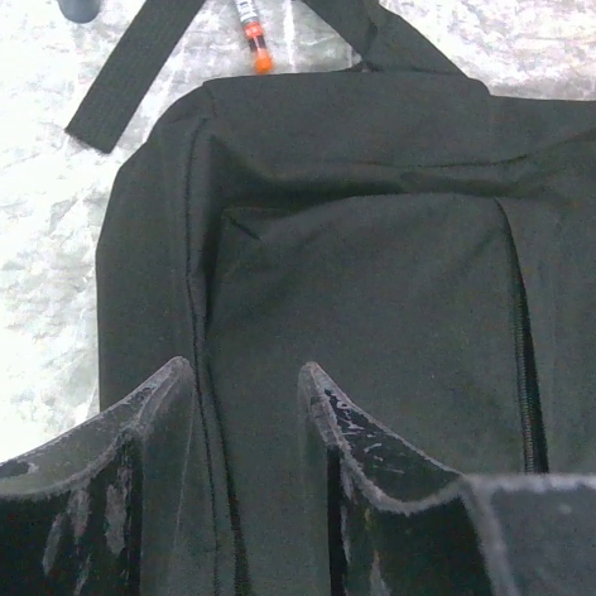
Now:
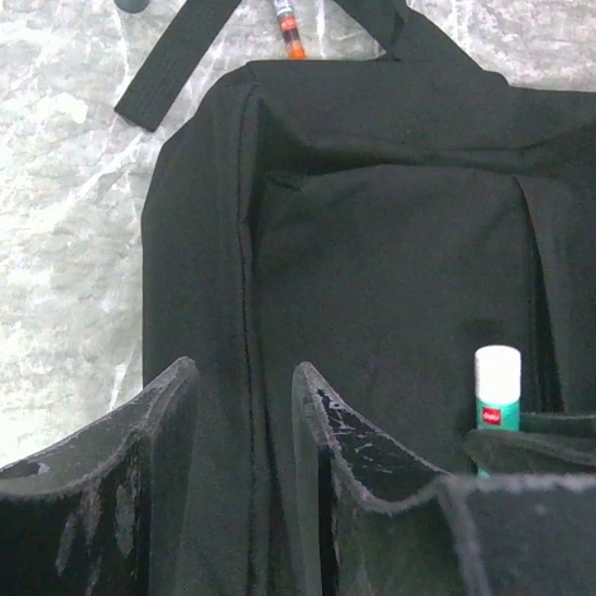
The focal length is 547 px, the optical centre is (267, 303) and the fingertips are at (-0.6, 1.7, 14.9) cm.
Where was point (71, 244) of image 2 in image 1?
[22, 279]
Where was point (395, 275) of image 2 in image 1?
[368, 312]
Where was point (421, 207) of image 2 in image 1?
[395, 238]
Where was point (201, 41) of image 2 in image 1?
[158, 51]
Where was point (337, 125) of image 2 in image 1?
[302, 150]
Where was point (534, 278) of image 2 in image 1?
[518, 306]
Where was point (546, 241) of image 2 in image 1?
[530, 268]
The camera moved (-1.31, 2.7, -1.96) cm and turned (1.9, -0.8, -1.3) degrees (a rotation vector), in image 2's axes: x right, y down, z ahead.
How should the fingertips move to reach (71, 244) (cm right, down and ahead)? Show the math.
In image 1: (22, 279)
Lens distortion: small
Corrected for the turn = (22, 279) rotated by (-1.9, 0.8, 1.3) degrees = (32, 292)
Disparity in y = 292 - 244 = 48 px
Pixels from centre = 292 - 303 = -11 px
Depth = (focal length × move down - pixels from centre × move ahead) / disparity = (547 × 2.7 - (-11) × (-1.96)) / 48 = (1476.9 - 21.56) / 48 = 1455.34 / 48 = 30.3 cm
Right of the camera = (x - centre x) × depth / focal length = (71 - 267) × 30.3 / 547 = -10.9 cm
Down from the camera = (y - centre y) × depth / focal length = (244 - 303) × 30.3 / 547 = -3.3 cm
Offset = (right, down, depth) - fingertips = (-10.9, -3.3, 30.3) - (-0.6, 1.7, 14.9) = (-10.3, -5.0, 15.4) cm
Between the fingers? no
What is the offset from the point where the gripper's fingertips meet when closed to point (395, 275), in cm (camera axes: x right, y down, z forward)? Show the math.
In image 1: (368, 312)
Lens distortion: small
Corrected for the turn = (368, 312) rotated by (-1.9, 0.8, 1.3) degrees = (376, 333)
Disparity in y = 333 - 275 = 58 px
Pixels from centre = 333 - 303 = 30 px
Depth = (focal length × move down - pixels from centre × move ahead) / disparity = (547 × 2.7 - 30 × (-1.96)) / 58 = (1476.9 - (-58.8)) / 58 = 1535.7 / 58 = 26.5 cm
Right of the camera = (x - centre x) × depth / focal length = (395 - 267) × 26.5 / 547 = 6.2 cm
Down from the camera = (y - centre y) × depth / focal length = (275 - 303) × 26.5 / 547 = -1.4 cm
Offset = (right, down, depth) - fingertips = (6.2, -1.4, 26.5) - (-0.6, 1.7, 14.9) = (6.8, -3.1, 11.6) cm
Between the fingers? no
